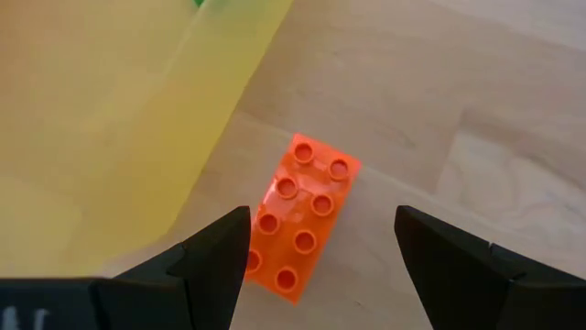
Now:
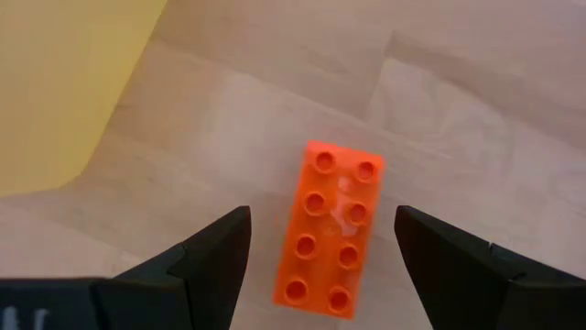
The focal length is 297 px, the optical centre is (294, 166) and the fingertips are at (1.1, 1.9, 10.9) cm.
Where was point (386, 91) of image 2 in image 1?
[459, 166]
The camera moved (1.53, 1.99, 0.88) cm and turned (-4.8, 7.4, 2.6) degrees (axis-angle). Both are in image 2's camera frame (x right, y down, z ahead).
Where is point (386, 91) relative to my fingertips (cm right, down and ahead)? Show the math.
Same point in image 1: (459, 166)
Lens distortion: small
Without the rotation = (459, 166) rotated by (4.8, -7.4, -2.6) degrees = (412, 136)
Disparity in y = 136 - 91 = 45 px
Pixels from centre = 136 - 166 = -30 px
Depth = (focal length * move down - pixels from centre * move ahead) / disparity = (297 * 1.99 - (-30) * 0.88) / 45 = (591.03 - (-26.4)) / 45 = 617.43 / 45 = 13.7 cm
Right of the camera = (x - centre x) * depth / focal length = (386 - 294) * 13.7 / 297 = 4.2 cm
Down from the camera = (y - centre y) * depth / focal length = (91 - 166) * 13.7 / 297 = -3.5 cm
Offset = (right, down, depth) - fingertips = (4.2, -3.5, 13.7) - (1.1, 1.9, 10.9) = (3.1, -5.4, 2.8) cm
Between the fingers? no
